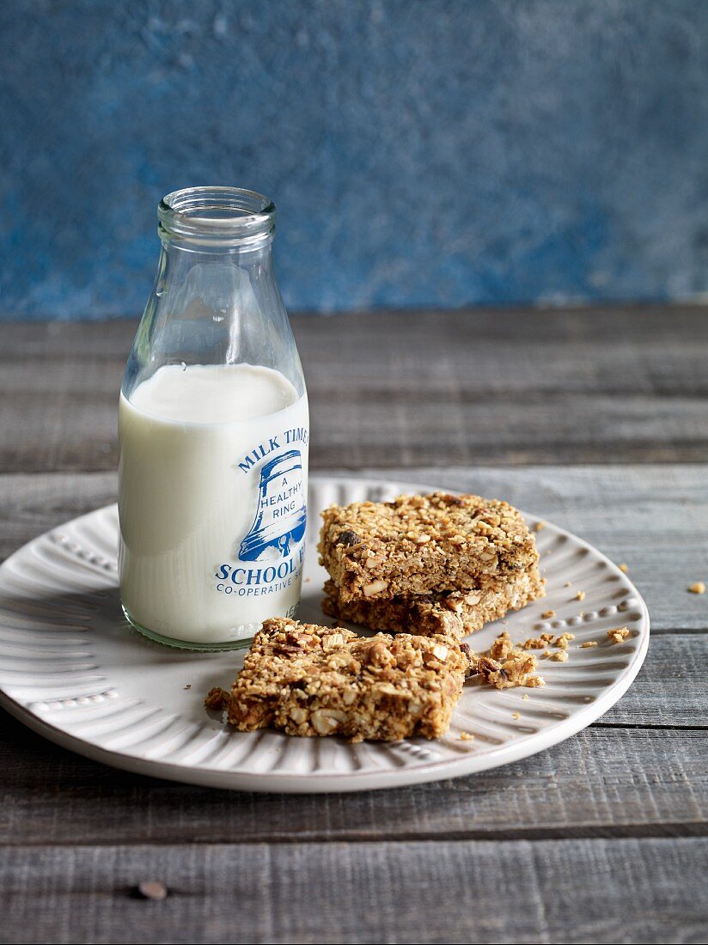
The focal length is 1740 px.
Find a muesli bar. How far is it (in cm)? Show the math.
Location: (348, 683)
Edge pixels: (234, 683), (461, 683)
Size in pixels = 461 − 234 = 227 px
Actual size ≈ 6.5 cm
Distance = focal length × actual size ÷ size in pixels = 1740 × 6.5 ÷ 227 = 49.8 cm
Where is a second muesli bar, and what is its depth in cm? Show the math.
Location: (437, 606)
Edge pixels: (326, 613), (541, 596)
Size in pixels = √((541 − 326)² + (613 − 596)²) = 216 px
Actual size ≈ 6.9 cm
Distance = focal length × actual size ÷ size in pixels = 1740 × 6.9 ÷ 216 = 55.6 cm
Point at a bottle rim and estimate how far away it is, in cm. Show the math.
Location: (216, 216)
Edge pixels: (157, 213), (275, 217)
Size in pixels = √((275 − 157)² + (217 − 213)²) = 118 px
Actual size ≈ 3.6 cm
Distance = focal length × actual size ÷ size in pixels = 1740 × 3.6 ÷ 118 = 53.1 cm
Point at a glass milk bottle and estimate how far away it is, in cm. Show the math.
Location: (213, 433)
Edge pixels: (205, 649), (220, 187)
Size in pixels = √((220 − 205)² + (649 − 187)²) = 462 px
Actual size ≈ 14.3 cm
Distance = focal length × actual size ÷ size in pixels = 1740 × 14.3 ÷ 462 = 53.9 cm
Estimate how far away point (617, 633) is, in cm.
55.2
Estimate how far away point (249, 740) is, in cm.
49.9
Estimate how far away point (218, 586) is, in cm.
54.2
